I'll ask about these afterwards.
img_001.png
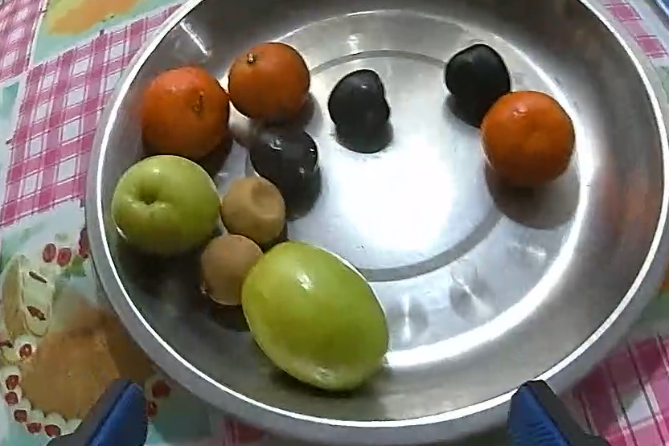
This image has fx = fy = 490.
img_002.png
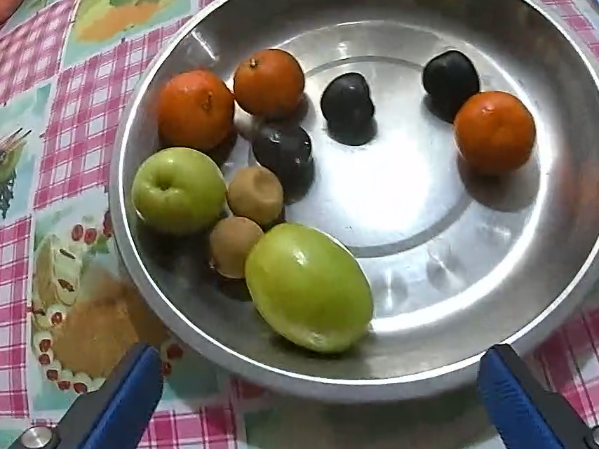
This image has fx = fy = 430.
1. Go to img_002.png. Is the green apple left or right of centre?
left
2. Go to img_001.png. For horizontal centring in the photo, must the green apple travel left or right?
right
